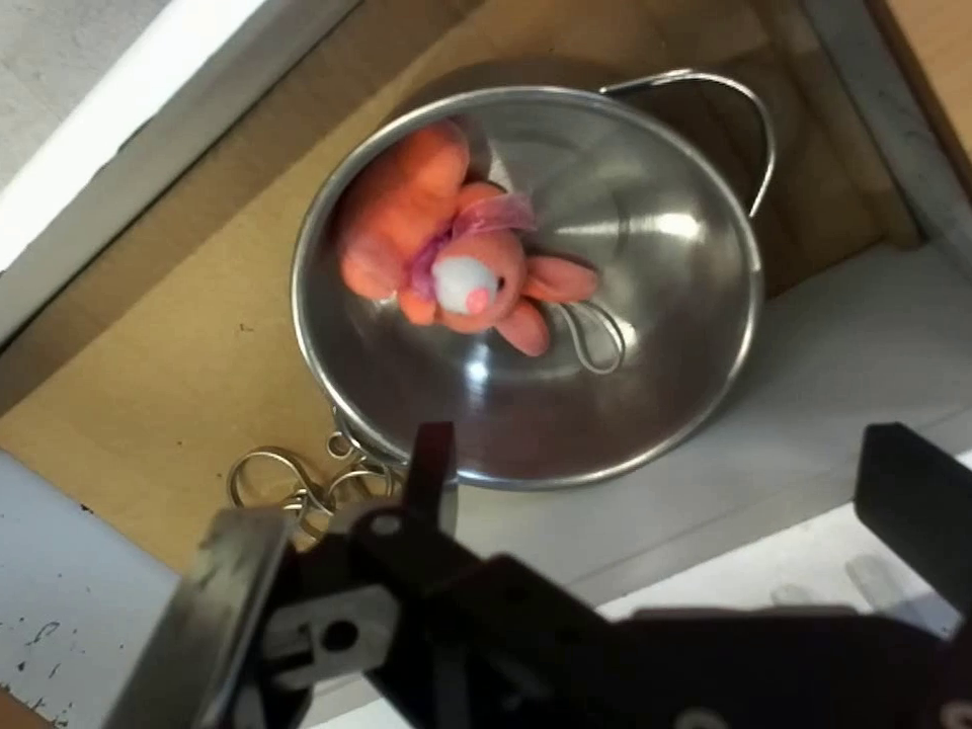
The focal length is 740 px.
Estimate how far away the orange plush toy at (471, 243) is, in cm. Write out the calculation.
Real size ≈ 4.9 cm
Edge pixels: (402, 310), (522, 195)
Size in the image = sqrt((522 - 402)^2 + (310 - 195)^2) = 166 px
Distance = focal length * real size / size in the image = 740 * 4.9 / 166 = 21.8 cm
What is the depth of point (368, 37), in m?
0.207
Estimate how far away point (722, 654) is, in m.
0.086
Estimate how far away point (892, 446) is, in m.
0.137
